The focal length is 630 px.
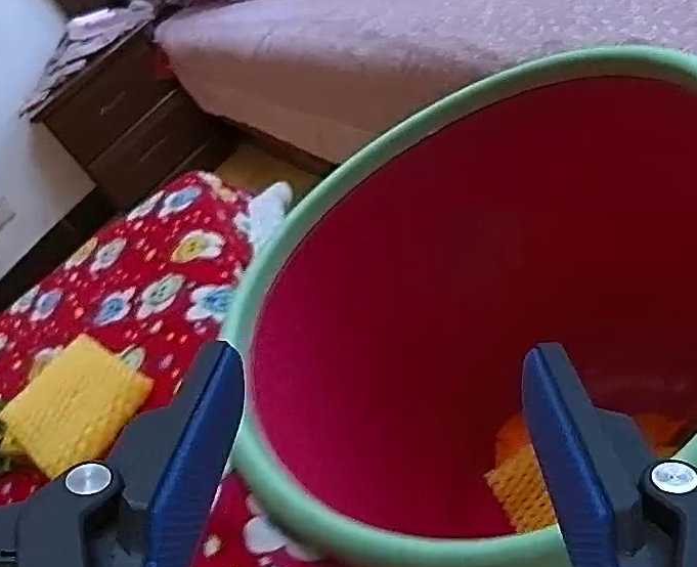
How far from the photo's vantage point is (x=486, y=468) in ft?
1.370

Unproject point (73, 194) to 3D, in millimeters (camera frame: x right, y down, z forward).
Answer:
(-974, -285, 2071)

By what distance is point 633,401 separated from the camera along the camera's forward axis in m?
0.398

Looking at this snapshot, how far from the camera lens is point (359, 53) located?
863 millimetres

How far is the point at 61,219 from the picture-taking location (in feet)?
6.812

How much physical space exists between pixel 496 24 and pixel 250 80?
743mm

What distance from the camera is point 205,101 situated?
1708 millimetres

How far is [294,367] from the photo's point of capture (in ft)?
0.977

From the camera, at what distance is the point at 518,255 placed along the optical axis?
1.194 ft

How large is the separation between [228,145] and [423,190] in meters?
1.685

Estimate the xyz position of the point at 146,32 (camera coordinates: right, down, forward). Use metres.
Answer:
(-0.610, -0.725, 1.705)

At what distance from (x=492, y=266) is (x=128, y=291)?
24.4 cm

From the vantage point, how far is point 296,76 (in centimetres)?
106.6

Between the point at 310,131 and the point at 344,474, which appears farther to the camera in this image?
the point at 310,131

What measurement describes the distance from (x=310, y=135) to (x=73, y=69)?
3.045 feet

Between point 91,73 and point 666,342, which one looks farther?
point 91,73

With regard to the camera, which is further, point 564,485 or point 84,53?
point 84,53
